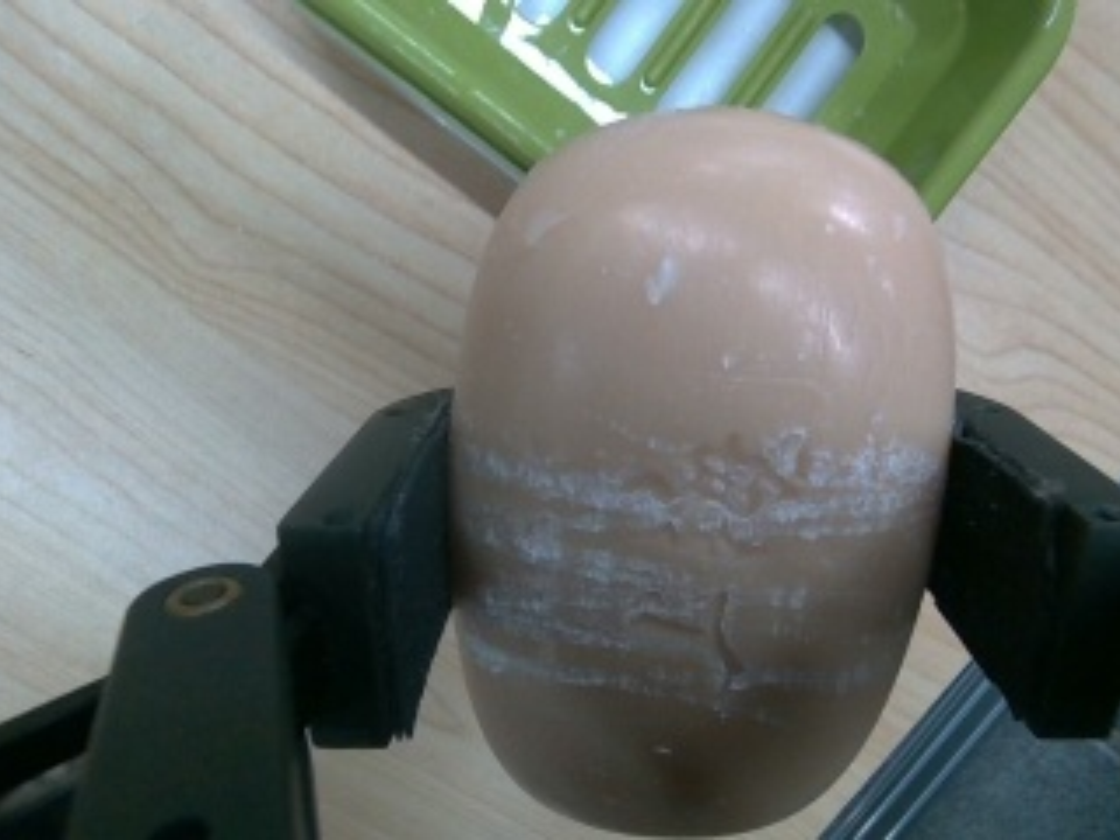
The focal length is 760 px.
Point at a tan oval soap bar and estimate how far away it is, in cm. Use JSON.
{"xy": [701, 393], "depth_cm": 6.6}
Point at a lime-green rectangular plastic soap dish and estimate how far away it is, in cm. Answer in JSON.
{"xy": [915, 75], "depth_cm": 15.4}
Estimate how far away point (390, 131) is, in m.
0.152
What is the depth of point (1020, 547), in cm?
7.5
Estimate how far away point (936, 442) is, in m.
0.075
